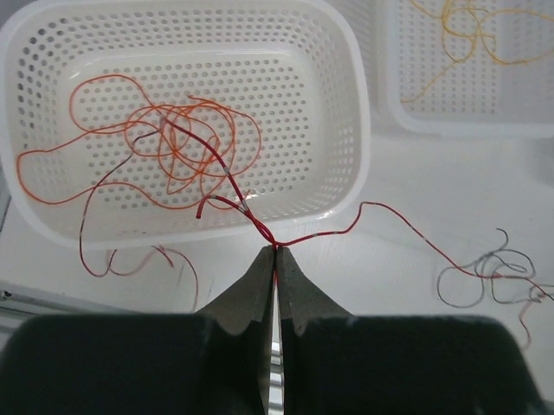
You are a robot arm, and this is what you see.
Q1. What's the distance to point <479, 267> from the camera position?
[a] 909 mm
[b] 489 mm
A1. b

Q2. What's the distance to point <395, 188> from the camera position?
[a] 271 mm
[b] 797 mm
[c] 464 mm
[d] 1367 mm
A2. c

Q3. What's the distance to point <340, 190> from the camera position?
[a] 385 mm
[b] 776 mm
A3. a

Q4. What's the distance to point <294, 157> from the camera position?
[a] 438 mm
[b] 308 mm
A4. a

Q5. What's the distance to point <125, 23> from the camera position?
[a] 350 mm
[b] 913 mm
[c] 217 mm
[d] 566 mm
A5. a

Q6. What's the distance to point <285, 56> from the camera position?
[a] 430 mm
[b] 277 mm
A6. a

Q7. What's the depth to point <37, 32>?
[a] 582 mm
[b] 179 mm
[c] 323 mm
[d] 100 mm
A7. c

